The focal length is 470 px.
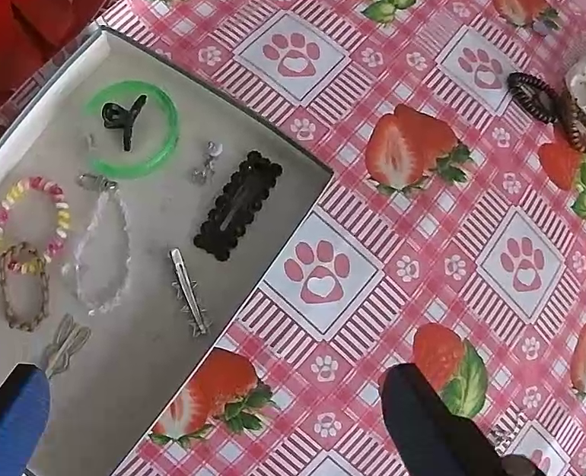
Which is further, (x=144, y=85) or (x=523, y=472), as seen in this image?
(x=144, y=85)

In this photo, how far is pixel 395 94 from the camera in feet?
1.233

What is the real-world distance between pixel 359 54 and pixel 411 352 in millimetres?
246

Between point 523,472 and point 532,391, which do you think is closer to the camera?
point 523,472

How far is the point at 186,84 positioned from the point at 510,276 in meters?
0.297

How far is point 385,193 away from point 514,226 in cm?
12.0

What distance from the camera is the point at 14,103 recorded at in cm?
31.4

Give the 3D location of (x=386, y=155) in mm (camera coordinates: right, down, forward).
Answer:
(76, -65, 364)

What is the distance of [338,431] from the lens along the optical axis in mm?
319

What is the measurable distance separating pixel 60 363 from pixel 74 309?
0.135ft

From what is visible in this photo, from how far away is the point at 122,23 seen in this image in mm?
347

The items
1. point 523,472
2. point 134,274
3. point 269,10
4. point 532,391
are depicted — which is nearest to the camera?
point 523,472

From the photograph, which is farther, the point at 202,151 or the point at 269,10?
the point at 269,10

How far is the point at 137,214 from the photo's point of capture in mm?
323

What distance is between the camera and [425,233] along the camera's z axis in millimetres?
355

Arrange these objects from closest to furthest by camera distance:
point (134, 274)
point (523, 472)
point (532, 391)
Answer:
point (523, 472) → point (134, 274) → point (532, 391)

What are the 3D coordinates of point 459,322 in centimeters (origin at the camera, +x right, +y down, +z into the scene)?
(13.1, 6.4, 34.6)

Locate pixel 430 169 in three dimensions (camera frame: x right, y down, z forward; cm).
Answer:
(11.2, -5.4, 36.6)

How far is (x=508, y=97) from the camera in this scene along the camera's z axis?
39.2cm

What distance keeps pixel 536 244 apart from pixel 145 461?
0.357 m

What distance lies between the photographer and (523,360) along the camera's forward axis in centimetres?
34.7

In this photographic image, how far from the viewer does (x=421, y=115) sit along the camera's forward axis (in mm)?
375

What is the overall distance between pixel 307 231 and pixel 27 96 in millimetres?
247
